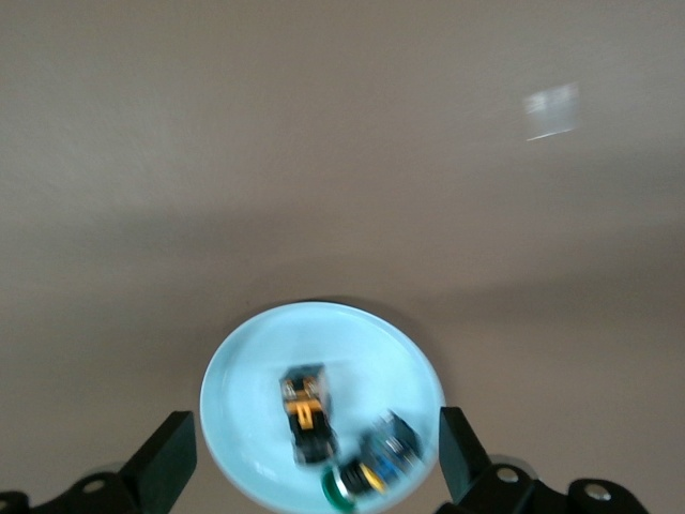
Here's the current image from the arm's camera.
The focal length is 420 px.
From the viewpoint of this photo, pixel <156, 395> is thirty-three centimetres away.
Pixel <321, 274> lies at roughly thirty-one centimetres from the camera.
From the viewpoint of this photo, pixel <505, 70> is twenty-seven centimetres away.
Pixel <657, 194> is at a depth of twenty-eight centimetres.
